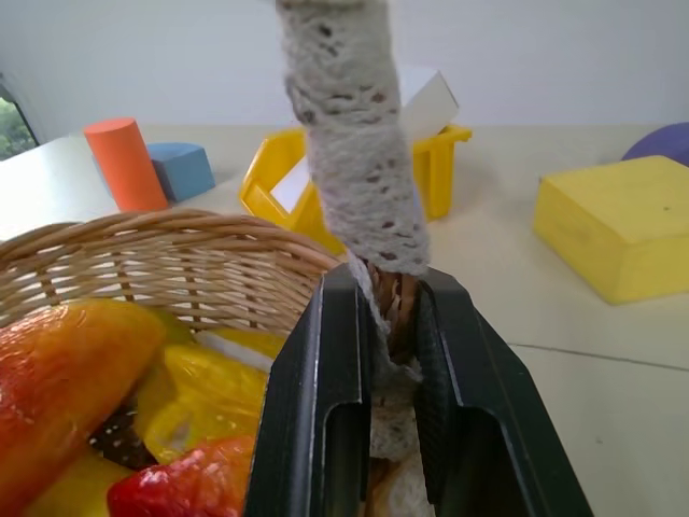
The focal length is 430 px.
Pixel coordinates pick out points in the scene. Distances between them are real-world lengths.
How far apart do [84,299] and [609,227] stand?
11.07 inches

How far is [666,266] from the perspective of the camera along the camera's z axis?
0.821 feet

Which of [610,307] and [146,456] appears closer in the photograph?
[146,456]

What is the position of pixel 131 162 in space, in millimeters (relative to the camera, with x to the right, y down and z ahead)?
(-204, -95, 416)

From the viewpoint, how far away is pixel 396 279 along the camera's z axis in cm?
7.0

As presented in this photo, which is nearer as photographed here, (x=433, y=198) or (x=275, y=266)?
(x=275, y=266)

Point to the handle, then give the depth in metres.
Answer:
[345,141], 0.063 metres

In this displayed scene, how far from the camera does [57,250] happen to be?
0.190m

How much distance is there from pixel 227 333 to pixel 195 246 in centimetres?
4.7

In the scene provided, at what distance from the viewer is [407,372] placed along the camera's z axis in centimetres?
7.5

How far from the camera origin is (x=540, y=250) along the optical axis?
318 millimetres

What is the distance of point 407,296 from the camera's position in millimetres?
71

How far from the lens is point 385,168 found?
0.064 m

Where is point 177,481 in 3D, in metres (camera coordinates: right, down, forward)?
(-0.052, 0.071, 0.134)

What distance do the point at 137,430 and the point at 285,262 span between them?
0.300 ft

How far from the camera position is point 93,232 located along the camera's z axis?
7.51 inches

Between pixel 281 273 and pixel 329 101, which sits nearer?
pixel 329 101
